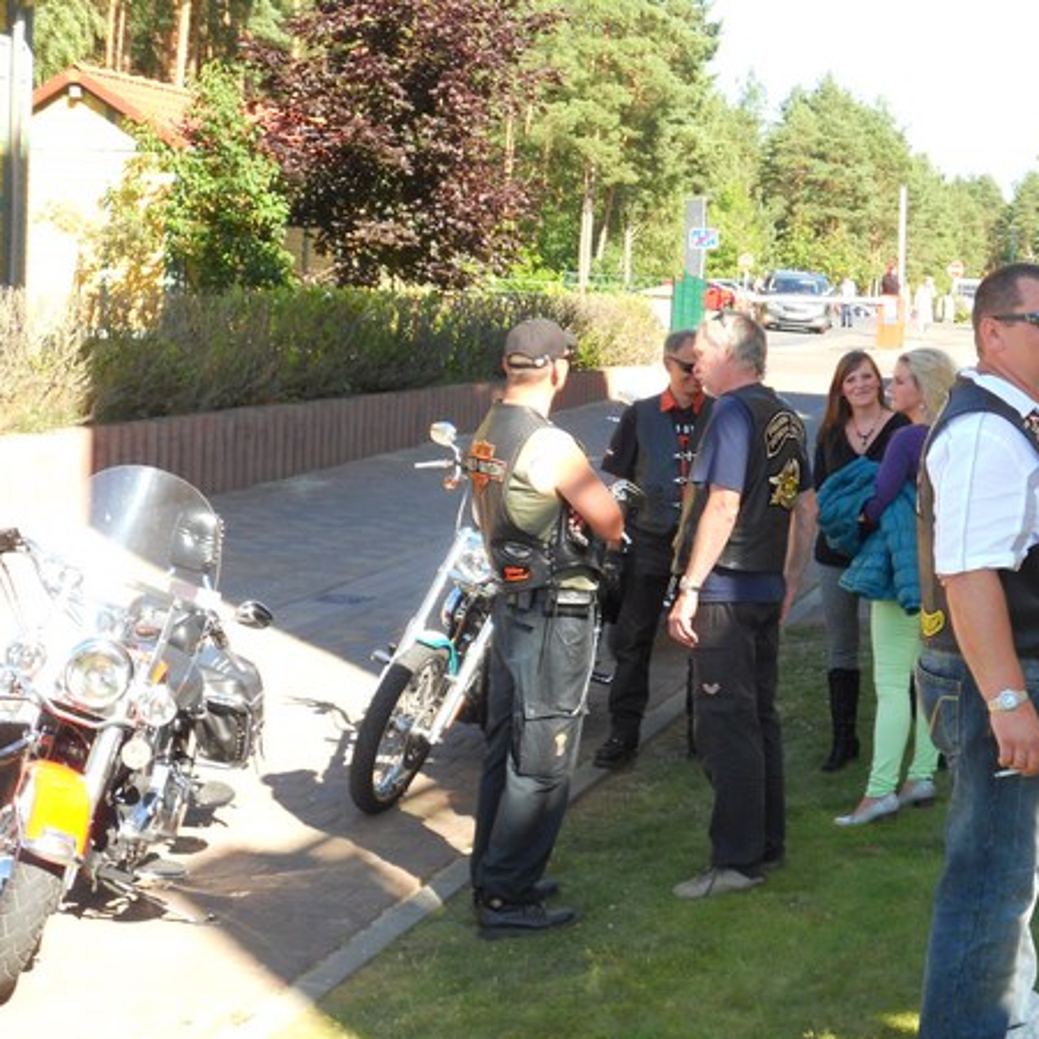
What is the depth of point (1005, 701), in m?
4.928
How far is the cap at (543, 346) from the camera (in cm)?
680.0
